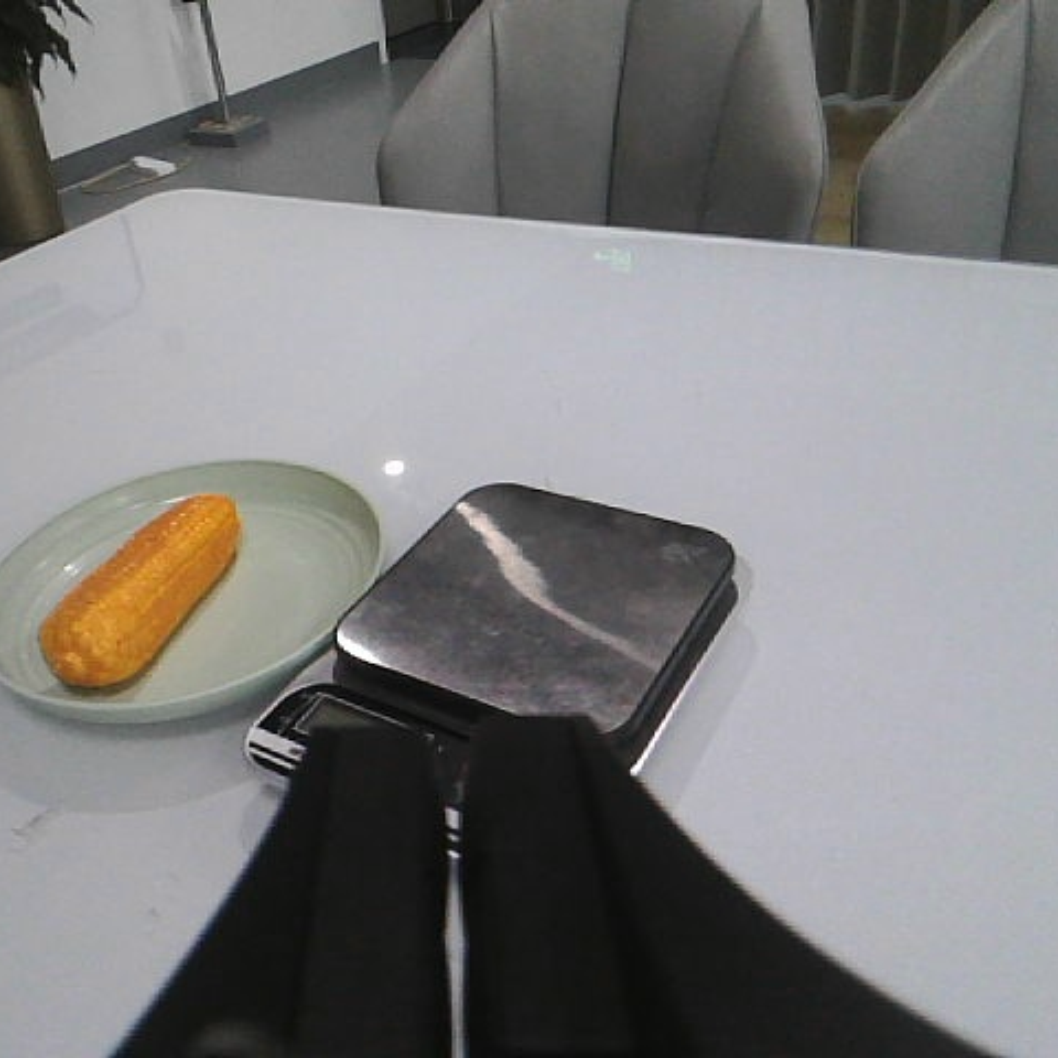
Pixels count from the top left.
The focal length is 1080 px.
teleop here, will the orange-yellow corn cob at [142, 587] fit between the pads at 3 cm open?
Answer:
Nope
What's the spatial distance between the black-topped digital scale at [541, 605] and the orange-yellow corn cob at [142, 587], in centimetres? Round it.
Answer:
Straight line: 18 cm.
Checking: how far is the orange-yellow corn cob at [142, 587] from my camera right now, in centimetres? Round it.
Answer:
49 cm from the camera.
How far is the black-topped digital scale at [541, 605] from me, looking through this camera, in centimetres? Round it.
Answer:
Roughly 45 cm from the viewpoint.
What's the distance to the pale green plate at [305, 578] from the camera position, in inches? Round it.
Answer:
About 21 in from the camera.
